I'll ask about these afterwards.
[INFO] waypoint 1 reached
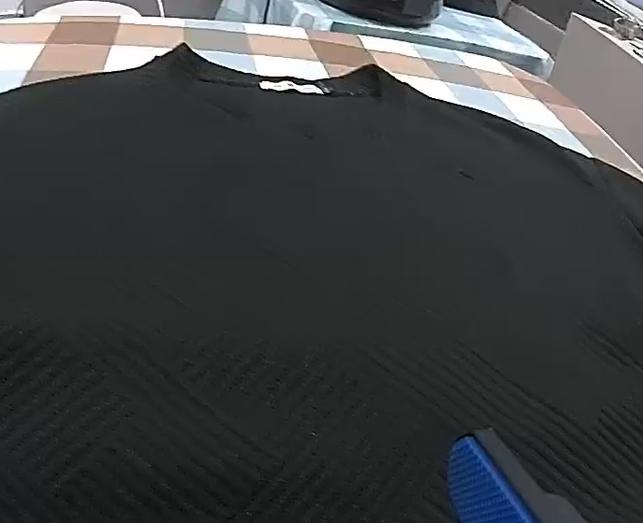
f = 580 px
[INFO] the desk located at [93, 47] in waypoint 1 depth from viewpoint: 56.7 centimetres.
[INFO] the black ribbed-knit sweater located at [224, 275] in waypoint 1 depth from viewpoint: 31.0 centimetres.
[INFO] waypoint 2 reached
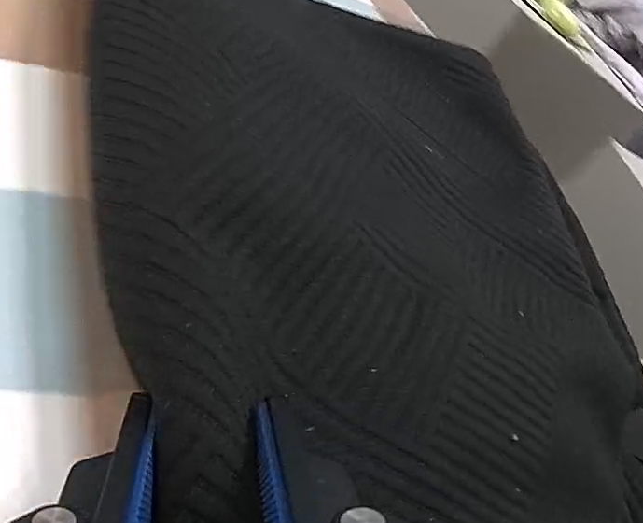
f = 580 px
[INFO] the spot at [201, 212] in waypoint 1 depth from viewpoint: 34.9 centimetres.
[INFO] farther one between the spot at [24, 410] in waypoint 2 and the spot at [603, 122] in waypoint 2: The spot at [603, 122] in waypoint 2.
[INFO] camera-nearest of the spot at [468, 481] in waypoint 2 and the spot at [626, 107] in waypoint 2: The spot at [468, 481] in waypoint 2.
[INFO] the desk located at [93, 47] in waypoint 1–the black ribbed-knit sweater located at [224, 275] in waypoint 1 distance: 40.3 centimetres.
